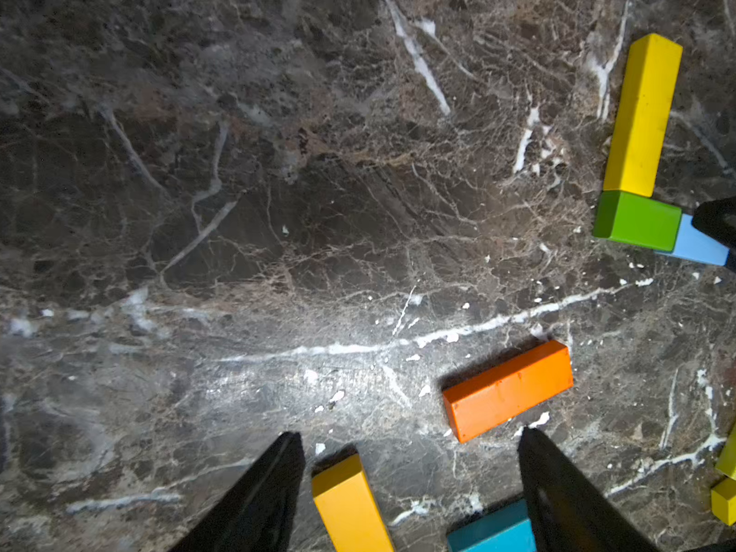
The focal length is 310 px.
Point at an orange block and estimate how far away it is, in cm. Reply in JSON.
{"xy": [492, 397], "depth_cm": 19.5}
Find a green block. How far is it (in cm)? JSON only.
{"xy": [639, 221], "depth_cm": 20.7}
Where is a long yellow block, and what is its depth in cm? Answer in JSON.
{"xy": [342, 491], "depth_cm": 17.3}
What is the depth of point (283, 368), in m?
0.168
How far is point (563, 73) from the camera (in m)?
0.193
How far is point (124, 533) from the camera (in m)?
0.157
